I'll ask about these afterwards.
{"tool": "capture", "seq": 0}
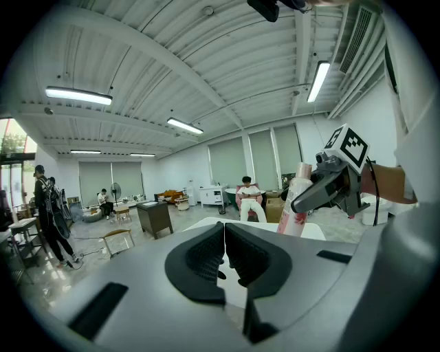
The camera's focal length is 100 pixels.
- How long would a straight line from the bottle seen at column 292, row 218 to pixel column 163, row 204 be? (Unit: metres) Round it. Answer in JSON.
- {"result_m": 2.4}
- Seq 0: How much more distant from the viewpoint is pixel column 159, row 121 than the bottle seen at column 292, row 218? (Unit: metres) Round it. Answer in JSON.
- {"result_m": 2.3}
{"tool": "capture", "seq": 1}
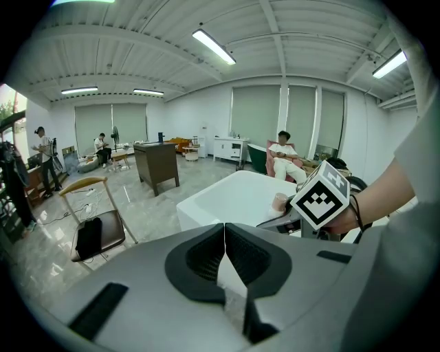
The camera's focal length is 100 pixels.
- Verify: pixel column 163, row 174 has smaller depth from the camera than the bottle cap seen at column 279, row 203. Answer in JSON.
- {"result": false}
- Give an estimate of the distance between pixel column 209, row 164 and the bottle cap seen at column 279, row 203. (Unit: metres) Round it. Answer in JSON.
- {"result_m": 2.9}
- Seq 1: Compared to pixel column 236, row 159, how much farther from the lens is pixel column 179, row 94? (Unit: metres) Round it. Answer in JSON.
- {"result_m": 0.8}
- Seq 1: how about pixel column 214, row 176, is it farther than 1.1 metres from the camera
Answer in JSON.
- {"result": true}
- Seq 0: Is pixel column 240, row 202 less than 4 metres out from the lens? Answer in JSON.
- {"result": true}
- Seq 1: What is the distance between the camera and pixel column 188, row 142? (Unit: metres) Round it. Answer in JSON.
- {"result_m": 3.9}
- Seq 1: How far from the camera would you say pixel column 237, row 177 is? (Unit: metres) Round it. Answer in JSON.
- {"result_m": 0.9}
